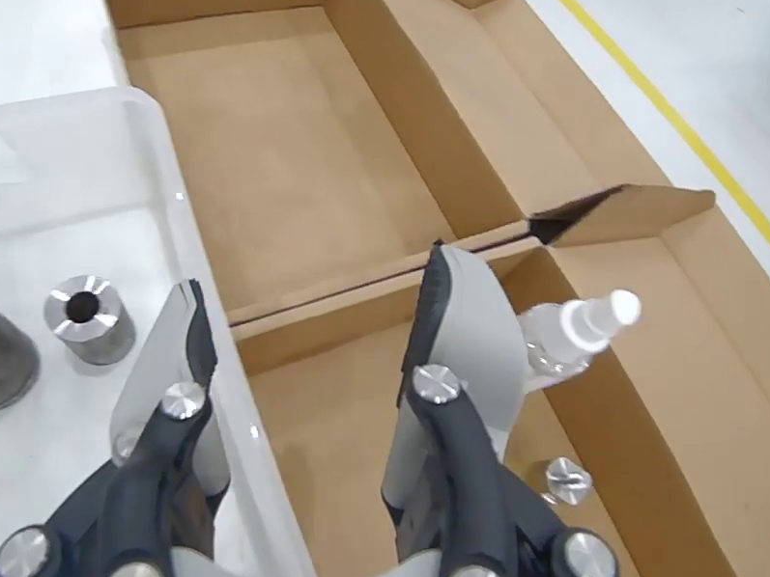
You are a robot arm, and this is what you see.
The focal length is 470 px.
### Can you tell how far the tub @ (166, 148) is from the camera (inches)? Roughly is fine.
The camera is 10 in from the tub @ (166, 148).

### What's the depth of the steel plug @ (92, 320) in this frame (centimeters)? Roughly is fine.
Roughly 25 cm from the viewpoint.

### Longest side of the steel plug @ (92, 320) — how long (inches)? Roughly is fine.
Best guess, 2 in.

